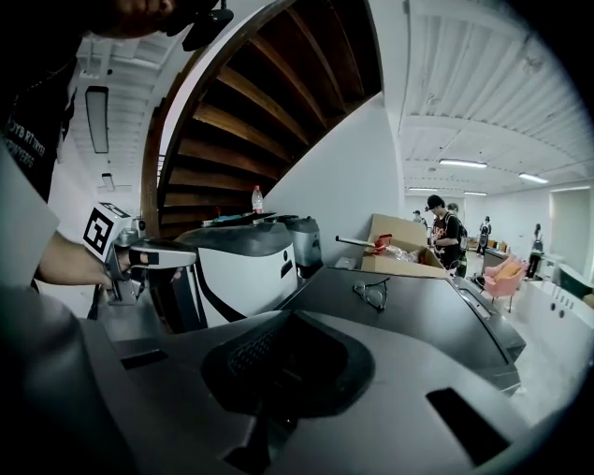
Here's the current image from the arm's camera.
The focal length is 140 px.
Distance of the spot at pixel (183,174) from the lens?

0.933 m

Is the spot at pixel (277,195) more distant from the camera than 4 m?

No

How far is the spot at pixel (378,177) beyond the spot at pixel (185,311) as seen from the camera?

0.690 m

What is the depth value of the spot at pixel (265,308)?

0.529 m

